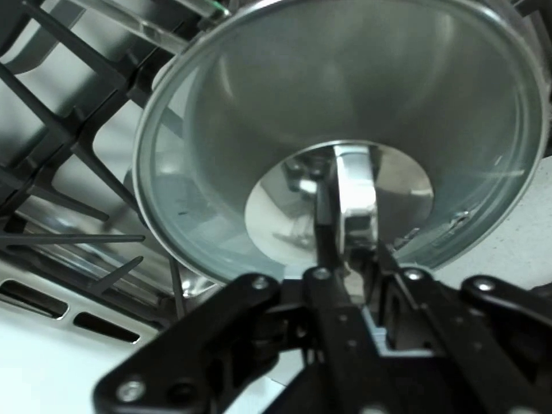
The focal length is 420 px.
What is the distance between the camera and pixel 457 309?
102 millimetres

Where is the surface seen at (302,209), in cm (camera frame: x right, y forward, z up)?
(1.2, 19.2, -0.1)

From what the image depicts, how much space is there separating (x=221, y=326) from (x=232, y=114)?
9.4 centimetres

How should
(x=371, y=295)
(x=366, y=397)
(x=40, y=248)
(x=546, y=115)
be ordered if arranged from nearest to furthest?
1. (x=366, y=397)
2. (x=371, y=295)
3. (x=546, y=115)
4. (x=40, y=248)

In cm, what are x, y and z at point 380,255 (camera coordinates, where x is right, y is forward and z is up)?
(3.5, 14.1, -1.6)

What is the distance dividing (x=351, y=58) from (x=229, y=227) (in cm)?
9.7

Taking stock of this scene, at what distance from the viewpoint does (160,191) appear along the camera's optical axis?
186 mm

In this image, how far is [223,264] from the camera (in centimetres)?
22.0

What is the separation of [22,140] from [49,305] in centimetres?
18.8

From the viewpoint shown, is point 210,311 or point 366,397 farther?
point 210,311

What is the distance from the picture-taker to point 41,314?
47.6cm

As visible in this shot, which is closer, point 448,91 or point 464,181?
point 448,91

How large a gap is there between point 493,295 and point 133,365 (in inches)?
3.66

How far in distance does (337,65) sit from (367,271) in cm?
7.6

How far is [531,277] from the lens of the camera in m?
0.541

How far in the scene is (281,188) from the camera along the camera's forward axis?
188 mm

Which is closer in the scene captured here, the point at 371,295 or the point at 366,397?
the point at 366,397

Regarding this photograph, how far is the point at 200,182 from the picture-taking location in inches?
7.42

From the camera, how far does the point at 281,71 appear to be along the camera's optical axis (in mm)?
157

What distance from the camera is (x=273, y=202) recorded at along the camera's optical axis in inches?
7.58

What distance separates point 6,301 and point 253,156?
1.343 feet

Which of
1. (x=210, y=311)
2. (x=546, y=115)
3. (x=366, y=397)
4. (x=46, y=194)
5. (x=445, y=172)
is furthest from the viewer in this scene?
(x=46, y=194)

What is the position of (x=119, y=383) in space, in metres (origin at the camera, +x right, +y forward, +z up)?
(-0.031, 0.083, -0.035)
